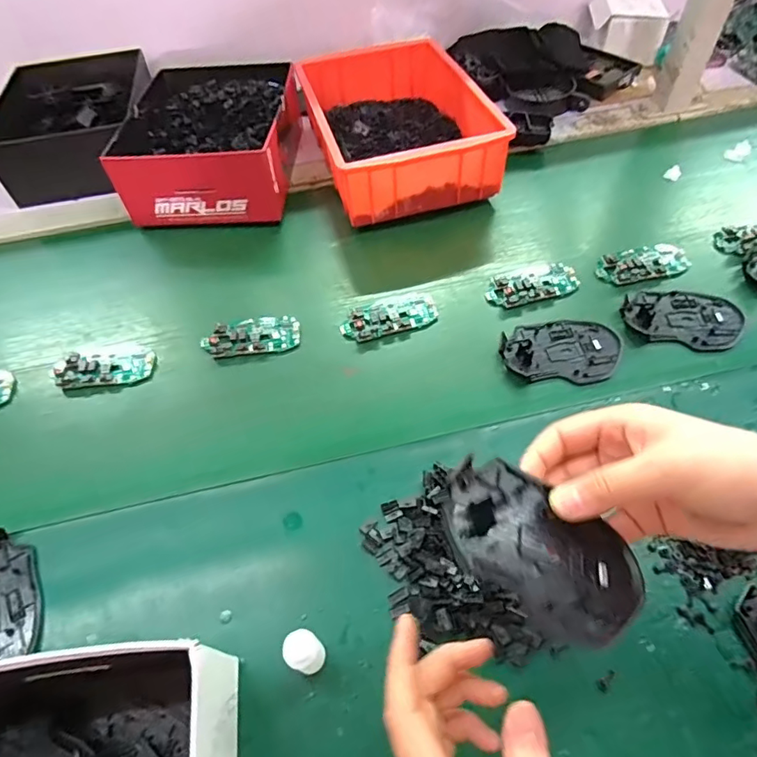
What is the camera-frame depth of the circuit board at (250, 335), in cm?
52.1
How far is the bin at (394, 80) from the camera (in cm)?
66.0
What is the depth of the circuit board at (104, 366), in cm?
51.0
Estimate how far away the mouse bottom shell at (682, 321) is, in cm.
51.1
